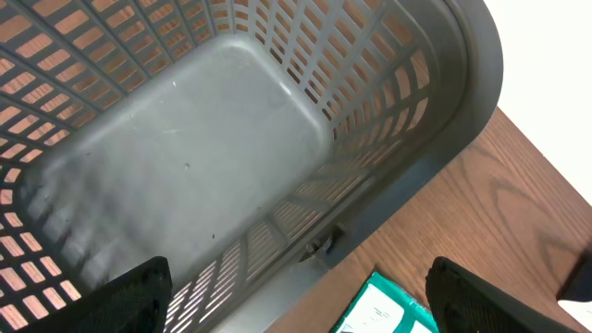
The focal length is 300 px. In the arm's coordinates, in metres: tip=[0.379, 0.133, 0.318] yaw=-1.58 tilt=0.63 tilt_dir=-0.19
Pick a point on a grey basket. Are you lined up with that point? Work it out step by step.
Grey basket: at (216, 169)
Where the gripper would land if lowered straight down: (277, 247)
Offset right in the image ≈ -0.067 m
Offset up in the image ≈ 0.078 m
Image right, in the arm's axes = (cos(yaw), sin(yaw)) = (cos(-1.58), sin(-1.58)) = (-0.009, -1.000)
Image up, in the arm's axes = (-sin(yaw), cos(yaw)) = (1.000, -0.009)
Move = offset right × image right + offset up × image up = -0.067 × (-0.009, -1.000) + 0.078 × (1.000, -0.009) = (0.079, 0.066) m
Target = tip + move = (0.379, 0.133) + (0.079, 0.066) = (0.458, 0.199) m
Distance to move = √(0.079² + 0.066²) = 0.103 m
Lined up (within 0.02 m)? 0.103 ≥ 0.02, so no
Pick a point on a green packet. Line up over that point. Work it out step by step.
Green packet: at (383, 311)
Where the gripper would land if lowered straight down: (277, 247)
Offset right in the image ≈ 0.164 m
Offset up in the image ≈ -0.108 m
Image right, in the arm's axes = (cos(yaw), sin(yaw)) = (cos(-1.58), sin(-1.58)) = (-0.009, -1.000)
Image up, in the arm's axes = (-sin(yaw), cos(yaw)) = (1.000, -0.009)
Move = offset right × image right + offset up × image up = 0.164 × (-0.009, -1.000) + (-0.108) × (1.000, -0.009) = (-0.109, -0.163) m
Target = tip + move = (0.379, 0.133) + (-0.109, -0.163) = (0.270, -0.030) m
Distance to move = √((-0.109)² + (-0.163)²) = 0.196 m
Lined up before moving (within 0.02 m)? 0.196 ≥ 0.02, so no
